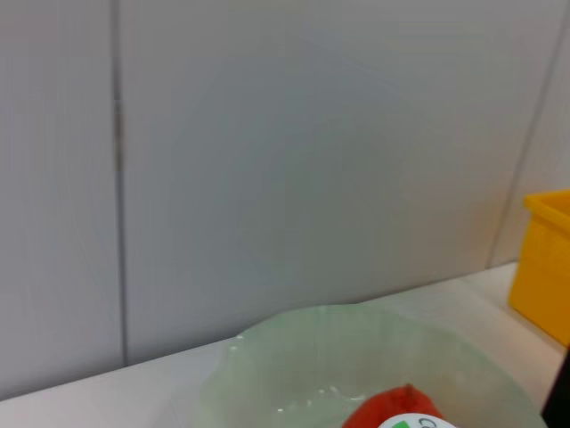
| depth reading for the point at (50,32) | 29.9 cm |
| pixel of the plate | (338,349) |
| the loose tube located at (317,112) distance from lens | no loose tube in this image |
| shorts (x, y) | shorts not found |
